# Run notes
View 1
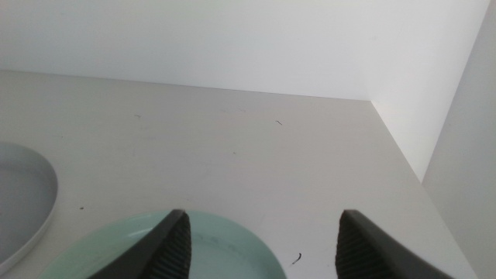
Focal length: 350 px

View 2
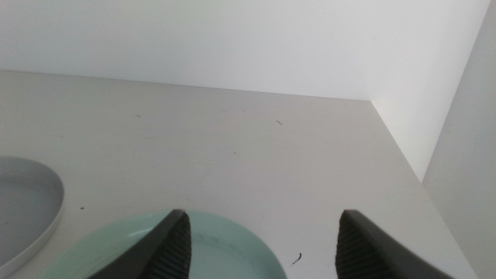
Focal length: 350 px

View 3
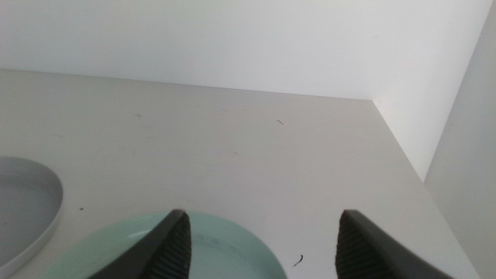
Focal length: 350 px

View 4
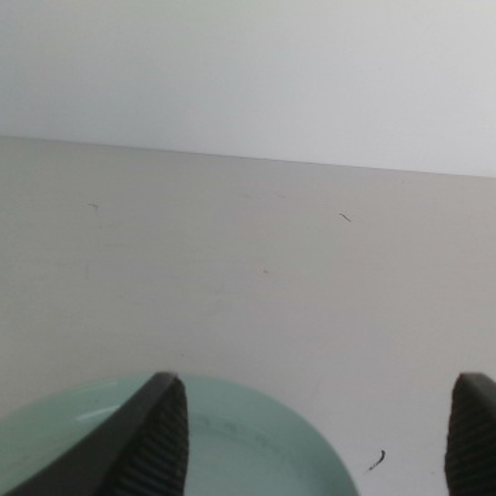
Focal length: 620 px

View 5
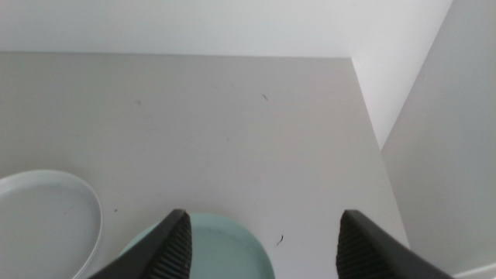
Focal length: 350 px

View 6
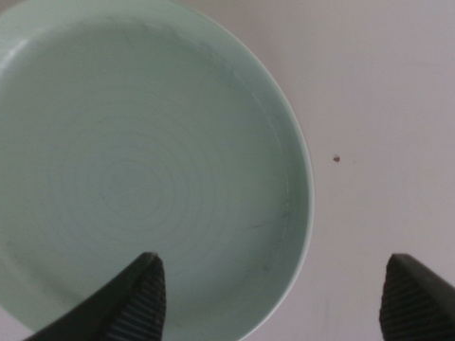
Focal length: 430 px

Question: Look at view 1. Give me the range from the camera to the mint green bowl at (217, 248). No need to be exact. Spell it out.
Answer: Twelve inches

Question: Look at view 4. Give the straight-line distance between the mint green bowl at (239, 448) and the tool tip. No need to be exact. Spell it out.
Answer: Eight inches

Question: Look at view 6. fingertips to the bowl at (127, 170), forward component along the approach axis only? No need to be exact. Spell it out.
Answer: Four inches

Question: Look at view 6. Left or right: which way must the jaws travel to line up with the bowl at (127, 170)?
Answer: Left

